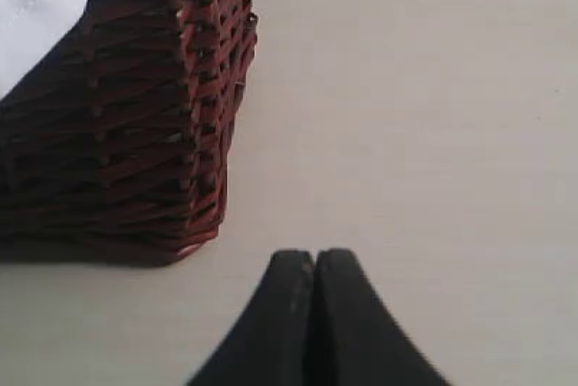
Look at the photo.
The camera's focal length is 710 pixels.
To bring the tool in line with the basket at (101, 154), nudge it left.
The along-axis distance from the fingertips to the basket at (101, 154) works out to 19.1 cm.
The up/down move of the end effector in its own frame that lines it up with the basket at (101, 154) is 6.1 cm down.
